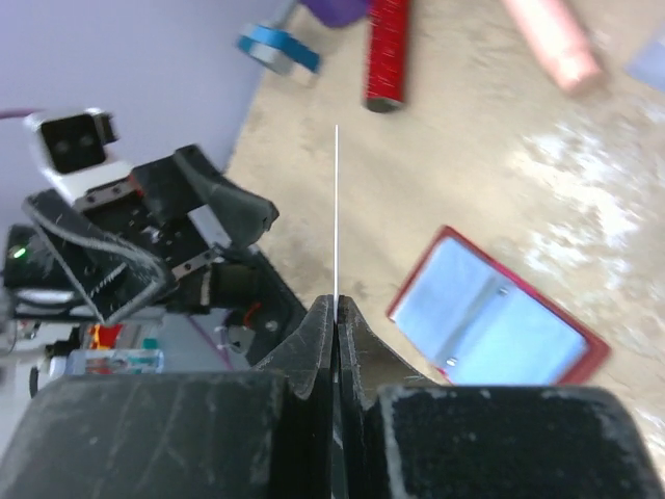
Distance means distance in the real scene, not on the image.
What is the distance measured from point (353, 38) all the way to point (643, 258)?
0.397 m

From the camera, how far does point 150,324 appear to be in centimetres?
84.4

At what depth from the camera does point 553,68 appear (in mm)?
282

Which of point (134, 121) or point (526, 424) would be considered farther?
point (134, 121)

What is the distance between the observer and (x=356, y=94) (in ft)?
1.556

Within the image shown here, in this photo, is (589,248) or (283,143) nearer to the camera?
(589,248)

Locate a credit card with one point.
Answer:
(337, 207)

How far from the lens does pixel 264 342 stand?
1.769 feet

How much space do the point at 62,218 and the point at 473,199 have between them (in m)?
0.306

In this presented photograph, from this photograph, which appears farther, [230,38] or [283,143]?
[230,38]

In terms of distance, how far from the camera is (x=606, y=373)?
25.8 cm

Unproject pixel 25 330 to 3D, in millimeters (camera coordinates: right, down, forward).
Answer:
(-1067, 251, 1366)

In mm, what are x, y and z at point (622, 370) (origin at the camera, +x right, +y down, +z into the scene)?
(176, 71, 251)

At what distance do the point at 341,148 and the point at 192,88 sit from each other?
0.333 meters

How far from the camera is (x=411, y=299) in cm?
36.6

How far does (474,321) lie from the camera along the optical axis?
31.9cm

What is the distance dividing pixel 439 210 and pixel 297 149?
0.256 m

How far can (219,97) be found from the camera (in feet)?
2.269
